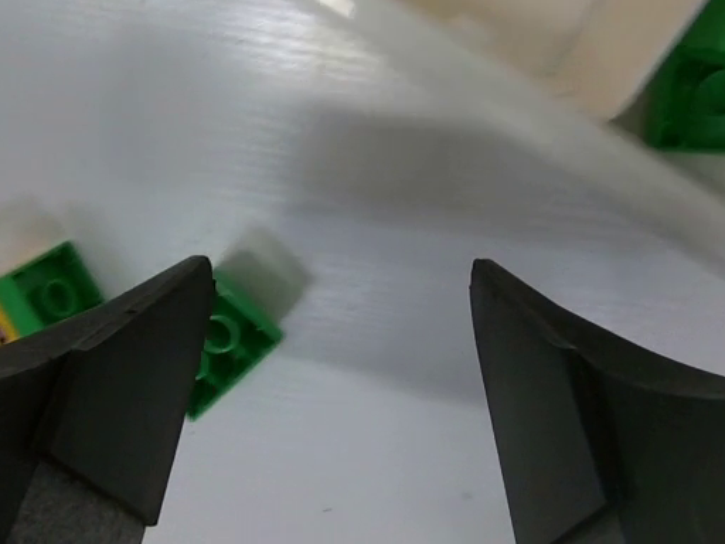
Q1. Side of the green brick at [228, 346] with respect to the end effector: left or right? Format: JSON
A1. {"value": "left"}

